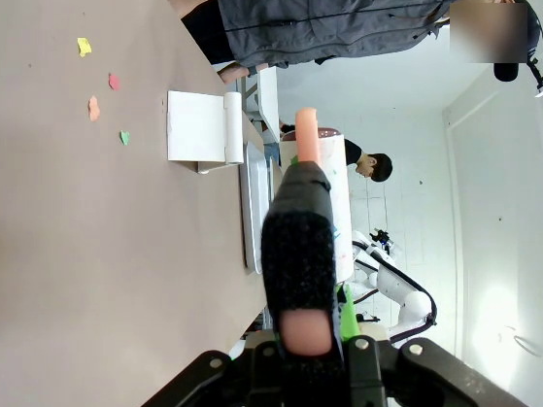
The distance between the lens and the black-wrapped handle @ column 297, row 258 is 8.3 centimetres.
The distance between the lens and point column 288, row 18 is 71.3 centimetres.
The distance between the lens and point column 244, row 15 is 70.5 centimetres.
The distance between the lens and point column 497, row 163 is 285.4 centimetres.
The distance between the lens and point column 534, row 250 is 224.8 centimetres.
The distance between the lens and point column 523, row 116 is 234.8 centimetres.
